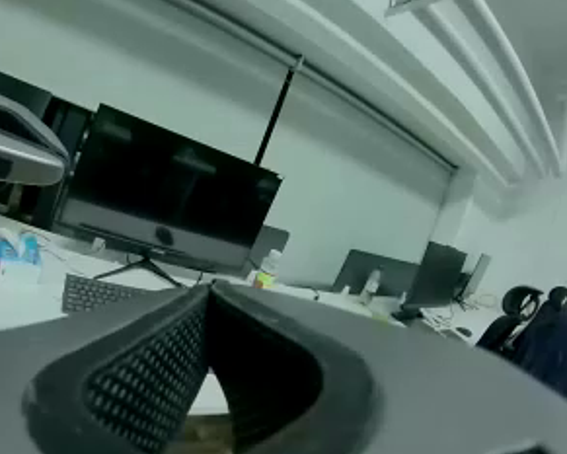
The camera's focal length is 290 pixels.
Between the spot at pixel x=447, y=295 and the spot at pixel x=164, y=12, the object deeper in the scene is the spot at pixel x=447, y=295.
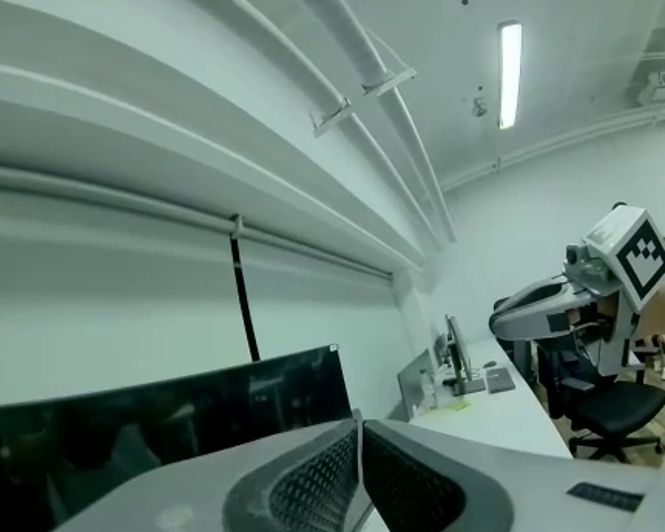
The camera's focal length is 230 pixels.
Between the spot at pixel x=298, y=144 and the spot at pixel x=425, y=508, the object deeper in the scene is the spot at pixel x=298, y=144.
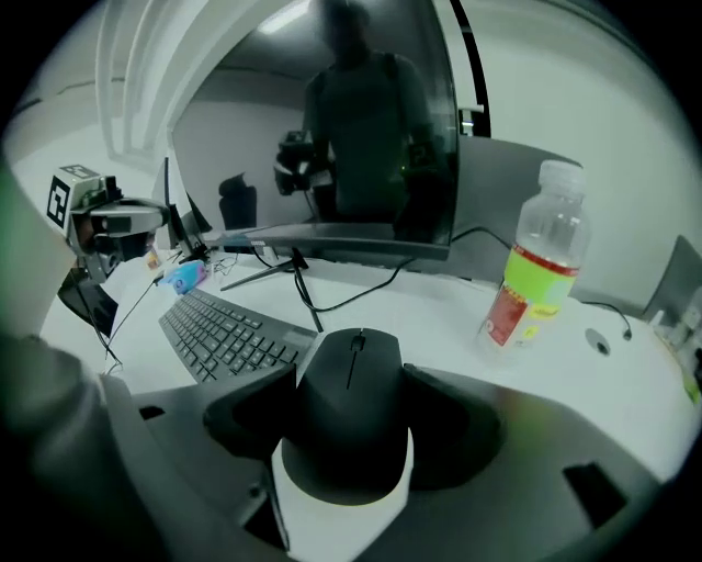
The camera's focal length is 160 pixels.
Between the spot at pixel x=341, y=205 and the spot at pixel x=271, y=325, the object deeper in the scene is the spot at pixel x=271, y=325.
